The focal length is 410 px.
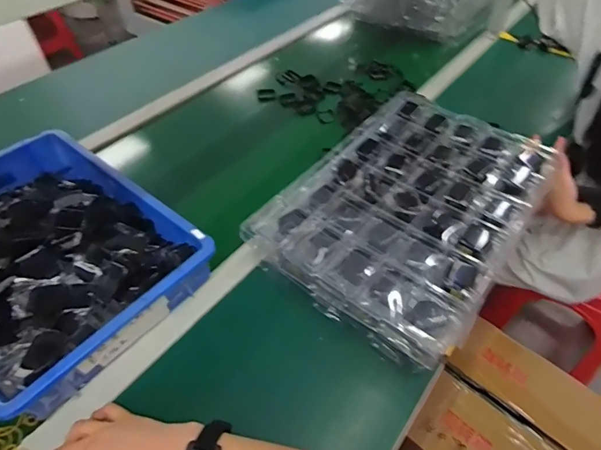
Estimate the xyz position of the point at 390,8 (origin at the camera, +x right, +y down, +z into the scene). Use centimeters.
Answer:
(25.1, -60.2, 111.6)

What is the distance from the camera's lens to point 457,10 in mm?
1156

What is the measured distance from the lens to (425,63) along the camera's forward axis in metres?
1.154

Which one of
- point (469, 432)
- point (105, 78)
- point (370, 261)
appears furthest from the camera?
point (105, 78)

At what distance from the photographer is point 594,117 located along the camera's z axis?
0.730 meters

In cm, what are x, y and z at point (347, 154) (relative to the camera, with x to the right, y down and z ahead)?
(8.0, -11.8, 67.7)

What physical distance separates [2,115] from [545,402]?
4.535ft

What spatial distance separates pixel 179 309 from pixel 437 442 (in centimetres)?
52.8

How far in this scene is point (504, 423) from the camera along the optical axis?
0.745 metres

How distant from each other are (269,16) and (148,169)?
86.7 centimetres

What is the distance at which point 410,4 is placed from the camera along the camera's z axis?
105.2 cm

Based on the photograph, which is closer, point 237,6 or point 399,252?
point 399,252

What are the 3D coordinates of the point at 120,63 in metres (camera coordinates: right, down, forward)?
(-0.455, -0.411, 1.062)

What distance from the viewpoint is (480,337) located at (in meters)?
0.860

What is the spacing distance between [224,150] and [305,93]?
26.6cm

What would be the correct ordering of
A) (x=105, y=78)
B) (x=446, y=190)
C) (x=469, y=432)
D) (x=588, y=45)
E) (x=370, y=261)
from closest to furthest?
(x=370, y=261), (x=446, y=190), (x=469, y=432), (x=588, y=45), (x=105, y=78)

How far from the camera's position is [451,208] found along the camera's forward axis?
59.0cm

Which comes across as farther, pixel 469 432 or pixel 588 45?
pixel 588 45

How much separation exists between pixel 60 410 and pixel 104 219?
26.2cm

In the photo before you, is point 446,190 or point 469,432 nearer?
point 446,190

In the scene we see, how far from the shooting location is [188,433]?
1.392ft

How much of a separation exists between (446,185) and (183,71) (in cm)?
86.3

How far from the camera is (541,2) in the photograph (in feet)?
2.625
